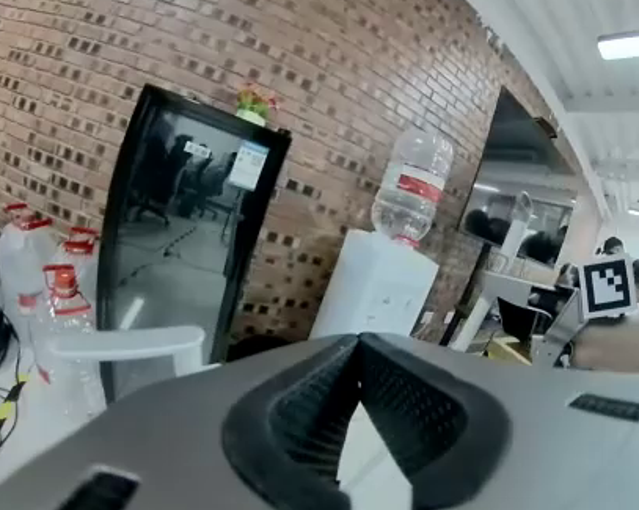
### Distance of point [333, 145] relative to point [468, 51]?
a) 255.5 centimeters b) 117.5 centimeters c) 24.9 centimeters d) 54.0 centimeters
b

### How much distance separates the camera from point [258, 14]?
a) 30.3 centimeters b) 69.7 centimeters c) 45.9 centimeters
b

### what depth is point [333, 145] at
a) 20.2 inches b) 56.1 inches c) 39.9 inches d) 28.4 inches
c

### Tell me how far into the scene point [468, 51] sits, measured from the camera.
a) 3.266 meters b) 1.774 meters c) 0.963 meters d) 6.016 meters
c

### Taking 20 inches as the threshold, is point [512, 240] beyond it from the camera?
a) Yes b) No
b

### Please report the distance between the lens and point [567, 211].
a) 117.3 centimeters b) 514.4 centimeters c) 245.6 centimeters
a

